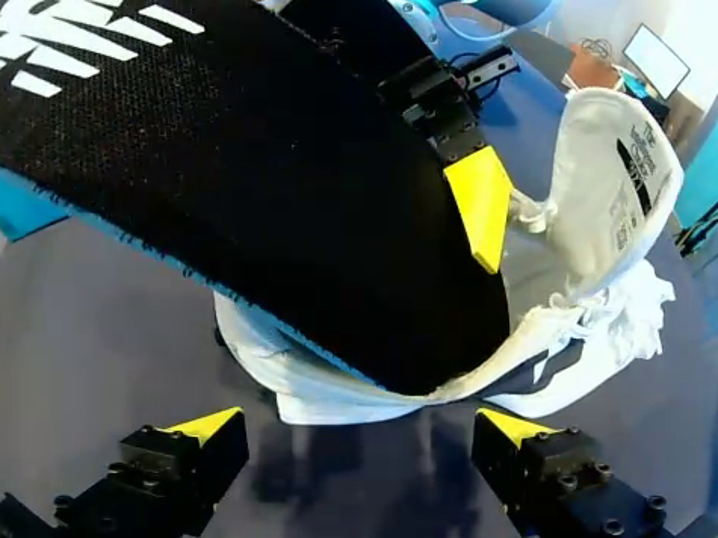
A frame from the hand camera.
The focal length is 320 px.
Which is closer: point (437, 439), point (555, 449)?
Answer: point (555, 449)
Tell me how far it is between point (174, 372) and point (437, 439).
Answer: 18.2 cm
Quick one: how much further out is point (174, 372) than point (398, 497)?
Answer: 4.0 cm
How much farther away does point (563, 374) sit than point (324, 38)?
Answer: 2.0 cm
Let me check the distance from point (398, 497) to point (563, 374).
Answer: 11.7 cm
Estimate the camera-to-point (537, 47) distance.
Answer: 96.9 cm
